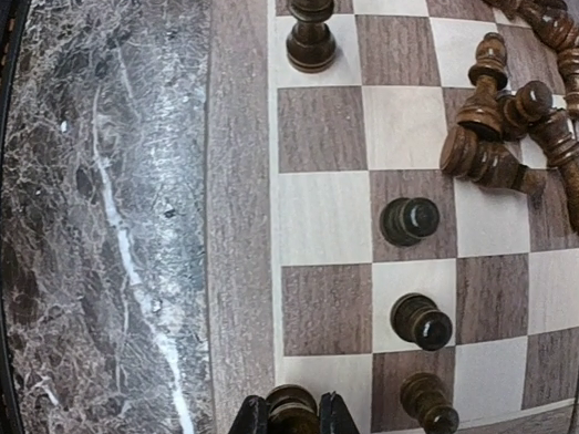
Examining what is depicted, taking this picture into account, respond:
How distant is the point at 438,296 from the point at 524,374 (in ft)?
0.16

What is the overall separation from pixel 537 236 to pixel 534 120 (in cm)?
4.3

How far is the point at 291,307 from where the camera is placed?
12.2cm

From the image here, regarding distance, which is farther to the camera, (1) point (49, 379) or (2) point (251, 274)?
(1) point (49, 379)

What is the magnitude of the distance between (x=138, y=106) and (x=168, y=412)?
0.445 ft

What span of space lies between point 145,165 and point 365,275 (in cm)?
10.1

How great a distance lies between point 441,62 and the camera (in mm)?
125

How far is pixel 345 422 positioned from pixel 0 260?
0.18 meters

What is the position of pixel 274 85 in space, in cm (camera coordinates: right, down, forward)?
(-0.5, -4.6, 12.8)

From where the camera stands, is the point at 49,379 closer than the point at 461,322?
No

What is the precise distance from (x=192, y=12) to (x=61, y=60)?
0.241ft

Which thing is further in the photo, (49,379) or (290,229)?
(49,379)

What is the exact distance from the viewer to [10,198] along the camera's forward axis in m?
0.16

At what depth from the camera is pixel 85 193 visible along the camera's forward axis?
0.15 metres

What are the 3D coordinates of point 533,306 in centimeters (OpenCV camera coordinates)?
(8.9, 3.2, 11.7)

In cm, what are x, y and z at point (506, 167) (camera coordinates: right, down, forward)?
(6.9, -1.6, 10.6)

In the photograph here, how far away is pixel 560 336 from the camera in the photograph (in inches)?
4.52

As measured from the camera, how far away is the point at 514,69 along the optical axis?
4.85 inches

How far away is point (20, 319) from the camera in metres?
0.15

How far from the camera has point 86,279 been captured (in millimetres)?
151

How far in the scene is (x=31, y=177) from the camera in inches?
6.16
